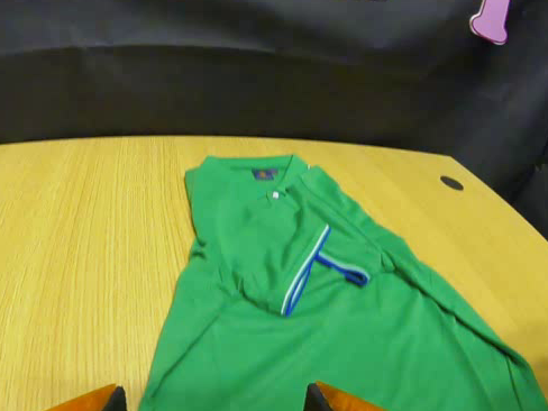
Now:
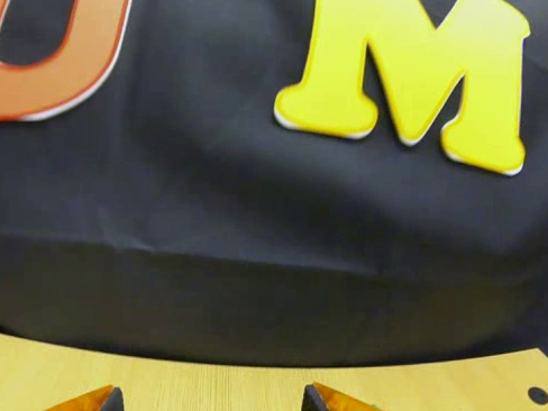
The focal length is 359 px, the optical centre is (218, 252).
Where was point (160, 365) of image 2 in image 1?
[117, 143]
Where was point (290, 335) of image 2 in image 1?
[215, 107]
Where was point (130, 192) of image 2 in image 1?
[92, 13]
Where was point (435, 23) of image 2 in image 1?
out of view
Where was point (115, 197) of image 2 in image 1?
[81, 17]
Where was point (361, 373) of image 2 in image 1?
[284, 144]
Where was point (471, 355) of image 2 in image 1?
[375, 141]
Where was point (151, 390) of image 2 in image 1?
[113, 155]
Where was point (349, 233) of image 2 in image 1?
[248, 28]
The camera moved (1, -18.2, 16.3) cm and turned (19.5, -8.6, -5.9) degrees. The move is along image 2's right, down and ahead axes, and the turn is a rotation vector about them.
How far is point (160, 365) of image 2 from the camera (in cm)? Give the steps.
In image 1: (117, 143)
Lens distortion: too large to triangulate
Estimated depth: about 43.7 cm
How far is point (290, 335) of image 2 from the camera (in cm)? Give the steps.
In image 1: (215, 107)
Lens distortion: too large to triangulate
Estimated depth: about 42.3 cm
